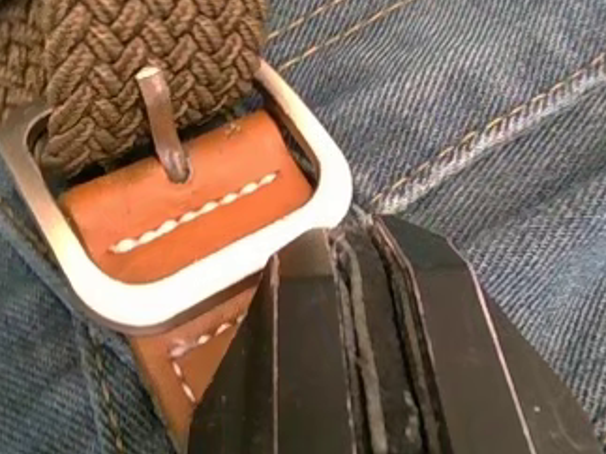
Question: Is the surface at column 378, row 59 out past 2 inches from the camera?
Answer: yes

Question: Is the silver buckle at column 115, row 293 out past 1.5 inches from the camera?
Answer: yes

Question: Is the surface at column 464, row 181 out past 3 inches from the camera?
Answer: yes

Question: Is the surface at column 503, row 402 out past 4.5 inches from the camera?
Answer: no

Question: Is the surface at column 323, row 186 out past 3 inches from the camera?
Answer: yes

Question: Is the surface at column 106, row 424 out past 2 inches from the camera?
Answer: yes

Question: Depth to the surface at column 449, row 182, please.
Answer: 4.3 inches

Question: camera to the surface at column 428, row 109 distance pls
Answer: 4.4 inches

